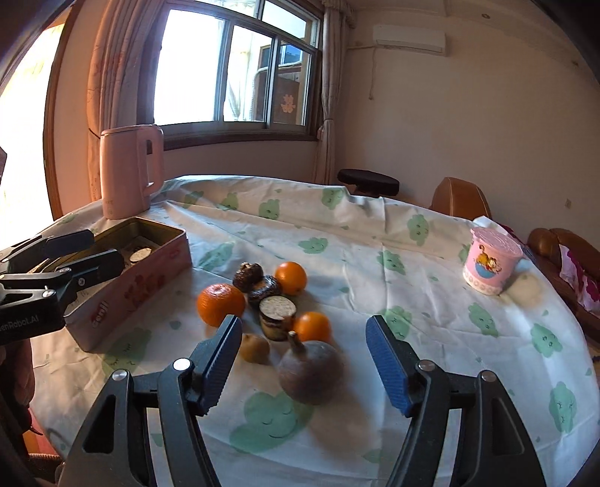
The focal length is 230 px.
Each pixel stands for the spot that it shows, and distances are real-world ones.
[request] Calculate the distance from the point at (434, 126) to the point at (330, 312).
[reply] around 2424 millimetres
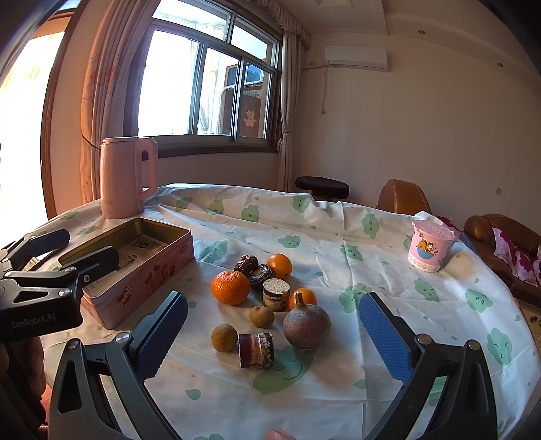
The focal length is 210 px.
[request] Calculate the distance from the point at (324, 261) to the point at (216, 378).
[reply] around 251 millimetres
